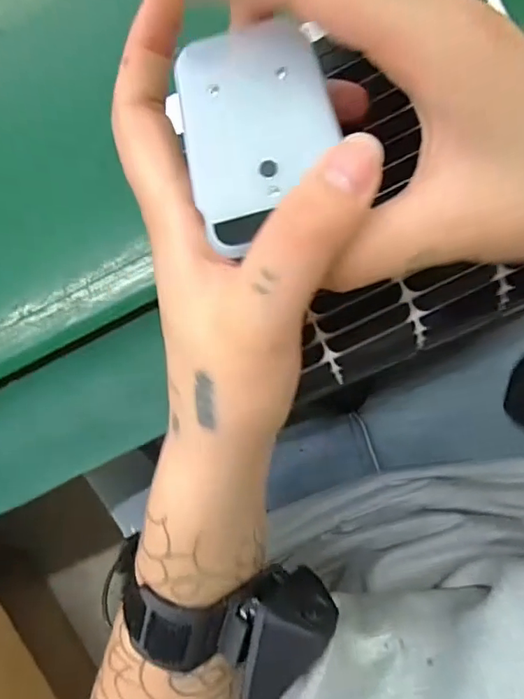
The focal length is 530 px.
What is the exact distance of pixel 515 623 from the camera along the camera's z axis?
23.4 cm

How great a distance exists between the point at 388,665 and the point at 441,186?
0.208 m

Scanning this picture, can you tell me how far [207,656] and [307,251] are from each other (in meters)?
0.195

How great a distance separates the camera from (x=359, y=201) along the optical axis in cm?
14.1

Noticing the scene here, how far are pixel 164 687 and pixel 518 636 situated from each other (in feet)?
0.517

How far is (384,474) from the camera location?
38.0cm

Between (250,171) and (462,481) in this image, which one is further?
(462,481)

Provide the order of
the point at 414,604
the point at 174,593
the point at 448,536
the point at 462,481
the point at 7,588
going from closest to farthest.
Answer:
1. the point at 174,593
2. the point at 414,604
3. the point at 448,536
4. the point at 462,481
5. the point at 7,588

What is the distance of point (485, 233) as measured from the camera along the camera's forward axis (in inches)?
5.98

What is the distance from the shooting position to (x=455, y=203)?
0.150 metres

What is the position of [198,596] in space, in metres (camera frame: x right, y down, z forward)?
(-0.026, 0.102, 0.221)

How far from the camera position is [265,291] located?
0.144 metres

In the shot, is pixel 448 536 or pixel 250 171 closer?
pixel 250 171

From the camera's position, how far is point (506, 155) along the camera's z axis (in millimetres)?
145

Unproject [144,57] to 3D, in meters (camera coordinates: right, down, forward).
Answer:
(-0.038, -0.094, 0.172)

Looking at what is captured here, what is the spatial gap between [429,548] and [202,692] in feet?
0.508

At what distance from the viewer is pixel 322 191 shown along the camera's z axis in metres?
0.137

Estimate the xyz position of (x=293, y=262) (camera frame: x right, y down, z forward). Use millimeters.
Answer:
(8, -23, 140)

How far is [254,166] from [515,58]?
0.245 ft

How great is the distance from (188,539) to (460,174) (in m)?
0.157

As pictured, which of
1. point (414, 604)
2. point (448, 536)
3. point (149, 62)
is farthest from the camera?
point (448, 536)

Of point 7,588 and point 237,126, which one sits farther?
point 7,588

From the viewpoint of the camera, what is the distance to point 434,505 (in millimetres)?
358
